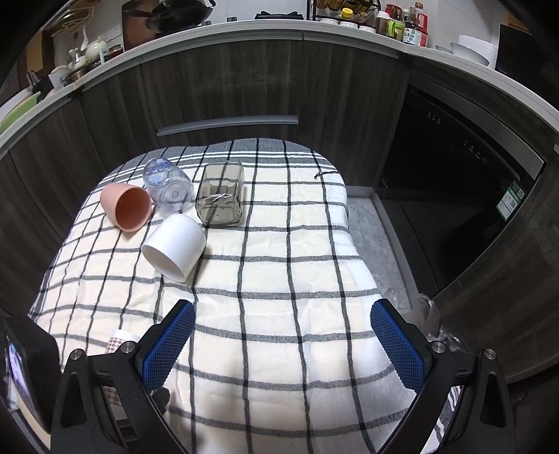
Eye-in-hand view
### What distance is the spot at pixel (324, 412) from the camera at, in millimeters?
About 154 mm

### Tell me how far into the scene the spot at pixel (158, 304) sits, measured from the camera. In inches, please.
About 8.6 in

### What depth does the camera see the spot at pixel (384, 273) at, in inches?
About 31.8 in

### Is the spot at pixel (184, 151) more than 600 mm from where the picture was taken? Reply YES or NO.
NO

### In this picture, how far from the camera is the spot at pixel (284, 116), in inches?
About 28.1 in

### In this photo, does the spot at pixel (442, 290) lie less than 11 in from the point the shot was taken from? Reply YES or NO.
NO

